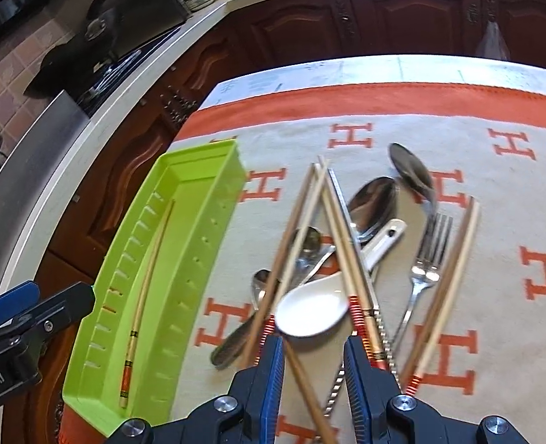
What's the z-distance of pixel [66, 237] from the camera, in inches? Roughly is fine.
16
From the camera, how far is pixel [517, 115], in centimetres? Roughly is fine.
26
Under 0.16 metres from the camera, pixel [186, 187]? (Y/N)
N
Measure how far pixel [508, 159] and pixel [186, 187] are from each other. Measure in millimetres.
361
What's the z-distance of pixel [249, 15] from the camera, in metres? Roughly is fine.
0.79
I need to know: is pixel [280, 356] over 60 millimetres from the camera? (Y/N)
Y
